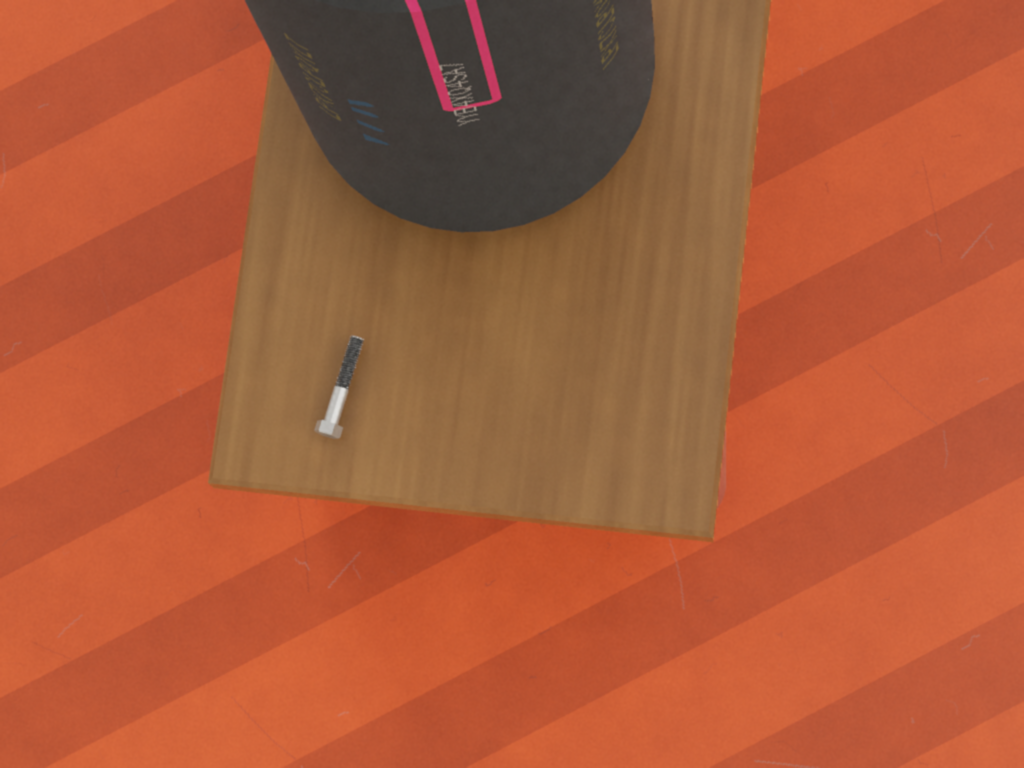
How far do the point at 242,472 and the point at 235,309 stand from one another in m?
0.03

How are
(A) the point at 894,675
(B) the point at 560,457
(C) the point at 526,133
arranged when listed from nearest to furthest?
(C) the point at 526,133, (B) the point at 560,457, (A) the point at 894,675

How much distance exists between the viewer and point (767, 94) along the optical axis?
0.63 meters

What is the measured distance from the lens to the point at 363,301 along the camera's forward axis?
52.3cm

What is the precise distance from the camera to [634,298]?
518 millimetres

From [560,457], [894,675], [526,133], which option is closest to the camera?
[526,133]

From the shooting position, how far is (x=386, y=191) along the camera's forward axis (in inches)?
19.76

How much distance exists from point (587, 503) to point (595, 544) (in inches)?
4.05

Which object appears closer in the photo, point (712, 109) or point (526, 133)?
point (526, 133)

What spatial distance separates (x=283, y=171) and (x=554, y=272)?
0.196ft

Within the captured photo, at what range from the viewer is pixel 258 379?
1.709ft

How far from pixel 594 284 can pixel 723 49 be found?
0.06 m

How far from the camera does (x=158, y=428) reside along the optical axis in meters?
0.63

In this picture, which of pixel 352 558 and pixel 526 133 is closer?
pixel 526 133

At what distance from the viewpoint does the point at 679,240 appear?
520 mm

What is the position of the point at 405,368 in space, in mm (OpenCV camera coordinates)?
(-21, -3, 519)

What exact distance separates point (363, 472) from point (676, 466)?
0.06 metres

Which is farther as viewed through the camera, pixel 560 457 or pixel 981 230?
pixel 981 230

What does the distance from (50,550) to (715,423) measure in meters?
0.19

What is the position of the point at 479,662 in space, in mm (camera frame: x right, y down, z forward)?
(-8, 65, 608)

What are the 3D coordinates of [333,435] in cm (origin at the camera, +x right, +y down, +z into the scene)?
(-3.5, 1.0, 51.3)

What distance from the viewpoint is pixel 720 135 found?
1.719 ft

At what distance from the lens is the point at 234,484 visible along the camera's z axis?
518mm
